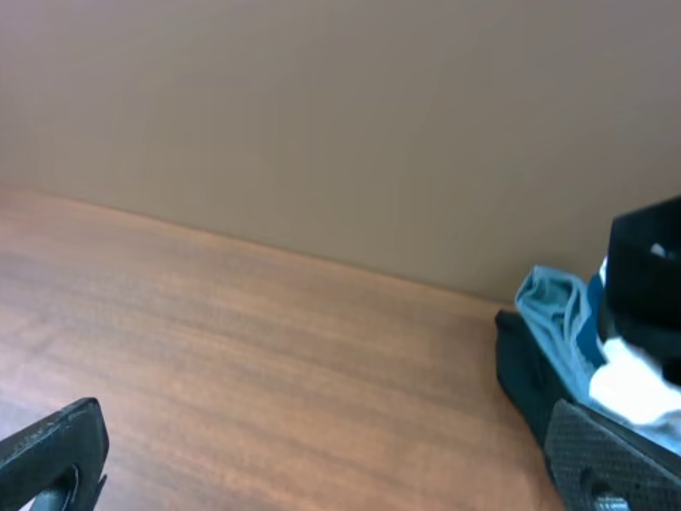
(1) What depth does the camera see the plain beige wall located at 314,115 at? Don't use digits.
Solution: Five hundred eighty-seven millimetres
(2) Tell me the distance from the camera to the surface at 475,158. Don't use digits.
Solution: Five hundred forty-eight millimetres
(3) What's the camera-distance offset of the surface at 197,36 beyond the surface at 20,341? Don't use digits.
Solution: One hundred sixty-six millimetres
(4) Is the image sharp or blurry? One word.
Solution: Blurry
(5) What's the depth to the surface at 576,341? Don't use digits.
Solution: Four hundred twenty-six millimetres
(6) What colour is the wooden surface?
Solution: The wooden surface is brown.
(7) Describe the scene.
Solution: A wooden surface stretches across the view and meets a plain wall behind it. A pile of what looks like fabric, in blue, black and white, sits at the right edge. Dark gripper fingers poke in at the two lower corners.
